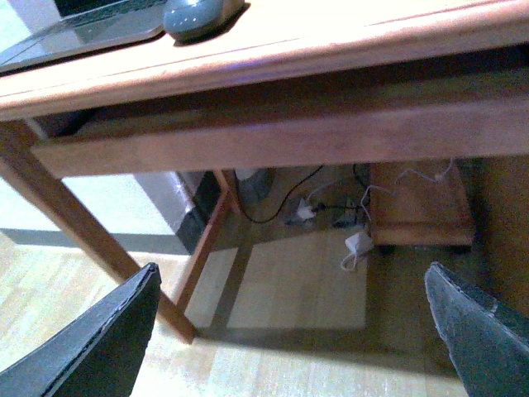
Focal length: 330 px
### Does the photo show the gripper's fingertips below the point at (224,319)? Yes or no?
No.

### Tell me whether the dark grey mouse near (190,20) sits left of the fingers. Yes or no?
yes

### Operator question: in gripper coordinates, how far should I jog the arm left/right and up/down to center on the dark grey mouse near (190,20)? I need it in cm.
Go 7.0 centimeters left and 6.5 centimeters up.

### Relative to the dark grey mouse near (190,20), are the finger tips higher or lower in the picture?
In the picture, the finger tips appear lower than the dark grey mouse near (190,20).

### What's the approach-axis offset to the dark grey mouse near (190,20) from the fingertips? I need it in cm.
I'd say 23.2 centimeters.

